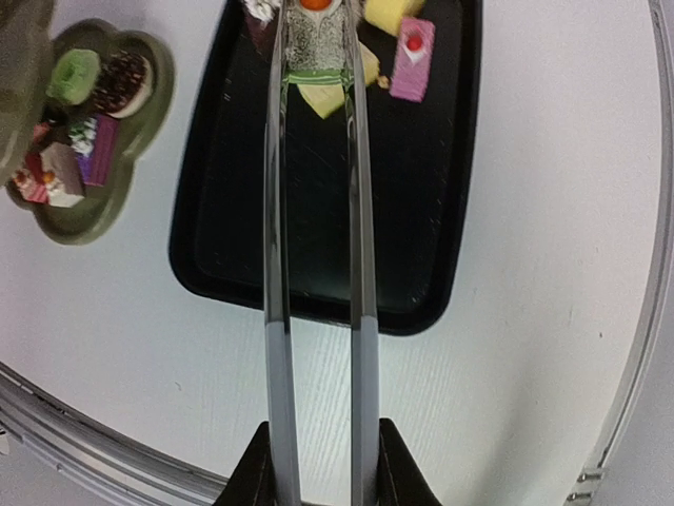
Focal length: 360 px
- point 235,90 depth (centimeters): 30.9
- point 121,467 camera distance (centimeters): 33.7
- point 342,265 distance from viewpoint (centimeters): 30.4
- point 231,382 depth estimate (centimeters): 32.2
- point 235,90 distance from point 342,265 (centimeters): 19.1
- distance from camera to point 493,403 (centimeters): 29.3
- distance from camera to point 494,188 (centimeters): 28.6
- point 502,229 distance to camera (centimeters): 28.7
